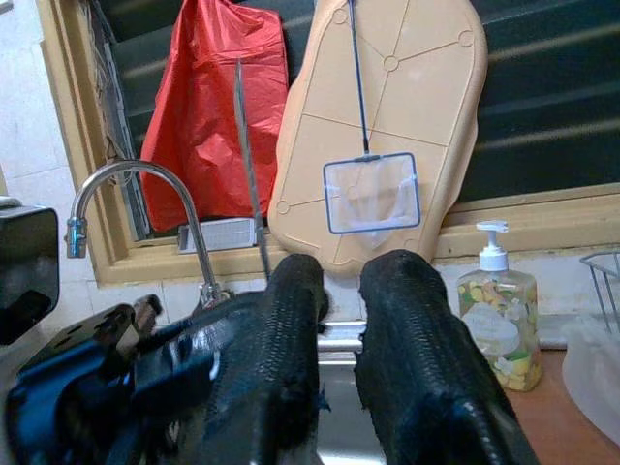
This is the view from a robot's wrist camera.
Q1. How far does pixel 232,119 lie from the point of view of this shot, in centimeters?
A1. 66.2 centimeters

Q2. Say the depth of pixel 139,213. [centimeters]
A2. 80.5 centimeters

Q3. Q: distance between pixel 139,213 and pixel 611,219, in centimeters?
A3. 79.8 centimeters

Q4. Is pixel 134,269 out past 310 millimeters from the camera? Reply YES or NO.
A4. YES

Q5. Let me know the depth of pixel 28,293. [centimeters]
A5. 12.2 centimeters

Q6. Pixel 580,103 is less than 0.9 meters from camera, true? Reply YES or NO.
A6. YES

